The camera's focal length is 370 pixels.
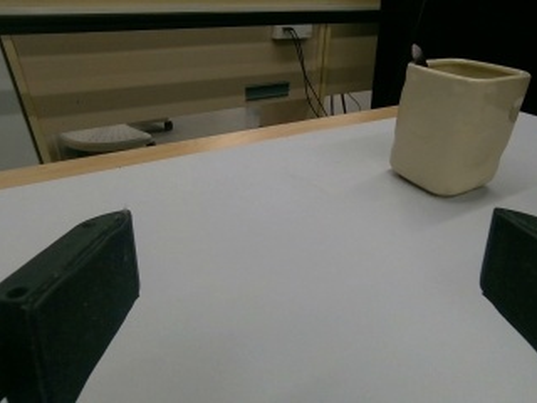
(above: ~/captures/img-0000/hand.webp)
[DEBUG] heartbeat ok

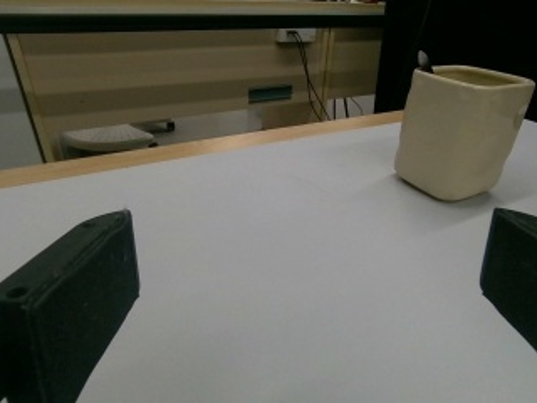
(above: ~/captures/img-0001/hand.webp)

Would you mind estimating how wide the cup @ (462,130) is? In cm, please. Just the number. 10
